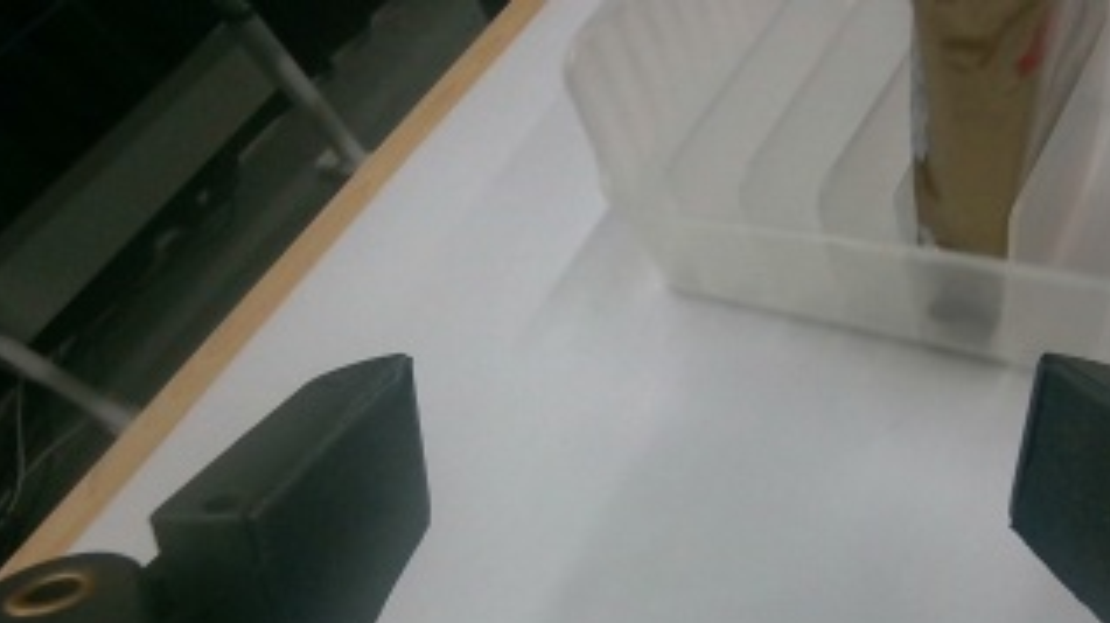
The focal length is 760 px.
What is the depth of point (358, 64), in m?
2.293
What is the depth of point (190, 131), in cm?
157.9
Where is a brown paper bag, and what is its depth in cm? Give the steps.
Pixel: (978, 120)
Edges: (915, 129), (1031, 129)
Size in the image = 1031 − 915 = 116 px
Real size ≈ 2.6 cm
Distance from the camera = focal length × real size / size in the image = 760 × 2.6 / 116 = 17.0 cm
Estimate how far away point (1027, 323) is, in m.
0.205
